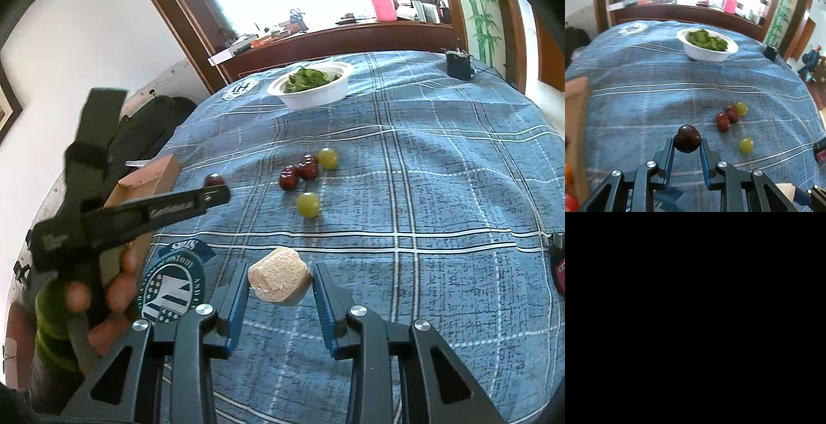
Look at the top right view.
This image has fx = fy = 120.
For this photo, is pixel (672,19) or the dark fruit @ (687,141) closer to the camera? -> the dark fruit @ (687,141)
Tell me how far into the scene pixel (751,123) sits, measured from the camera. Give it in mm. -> approx. 195 millimetres
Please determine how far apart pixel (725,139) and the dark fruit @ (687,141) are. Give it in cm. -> approx. 8.2 centimetres
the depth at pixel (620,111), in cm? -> approx. 16.4 centimetres
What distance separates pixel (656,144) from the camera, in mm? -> approx. 147 millimetres
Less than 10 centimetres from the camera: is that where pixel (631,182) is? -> yes
